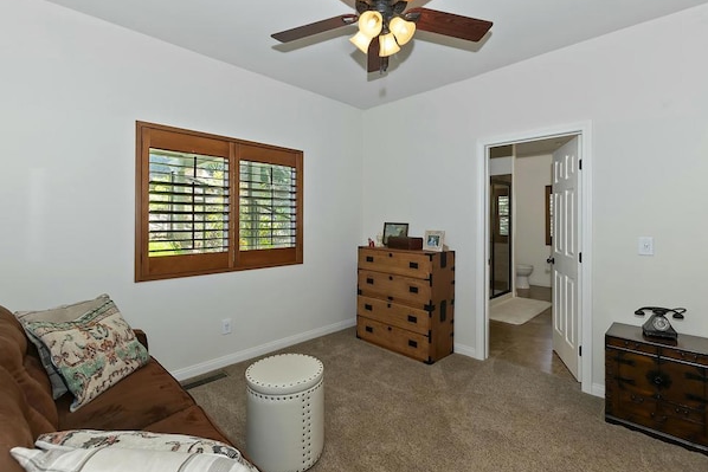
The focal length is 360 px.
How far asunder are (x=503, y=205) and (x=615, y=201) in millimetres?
3356

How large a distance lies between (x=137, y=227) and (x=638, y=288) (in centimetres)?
358

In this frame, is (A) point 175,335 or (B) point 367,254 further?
(B) point 367,254

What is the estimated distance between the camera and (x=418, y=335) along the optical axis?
3274 mm

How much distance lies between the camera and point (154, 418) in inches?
60.7

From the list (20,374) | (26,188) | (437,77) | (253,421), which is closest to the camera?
(20,374)

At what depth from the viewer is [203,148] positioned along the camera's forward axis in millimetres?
2969

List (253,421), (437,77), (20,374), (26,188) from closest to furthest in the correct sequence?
(20,374) → (253,421) → (26,188) → (437,77)

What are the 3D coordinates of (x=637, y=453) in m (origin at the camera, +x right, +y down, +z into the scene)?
(1.56, 1.20, 1.97)

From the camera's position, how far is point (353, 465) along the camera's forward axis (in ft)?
6.24

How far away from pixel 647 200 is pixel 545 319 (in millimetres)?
2583

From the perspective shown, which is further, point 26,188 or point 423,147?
point 423,147

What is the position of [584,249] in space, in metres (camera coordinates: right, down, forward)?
(1.73, 0.10, 2.66)

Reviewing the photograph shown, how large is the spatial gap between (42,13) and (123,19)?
0.44 m

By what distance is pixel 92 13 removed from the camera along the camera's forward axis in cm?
239

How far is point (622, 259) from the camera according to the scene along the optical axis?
2.49 m

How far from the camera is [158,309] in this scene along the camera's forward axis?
280cm

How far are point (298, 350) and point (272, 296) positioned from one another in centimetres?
59

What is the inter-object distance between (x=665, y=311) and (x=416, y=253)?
1785 millimetres

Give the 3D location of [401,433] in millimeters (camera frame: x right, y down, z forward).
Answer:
(291, 1193, 2178)

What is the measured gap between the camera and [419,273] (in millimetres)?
3258

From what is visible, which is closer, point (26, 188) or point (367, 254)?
point (26, 188)

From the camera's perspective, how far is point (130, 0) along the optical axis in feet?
7.33
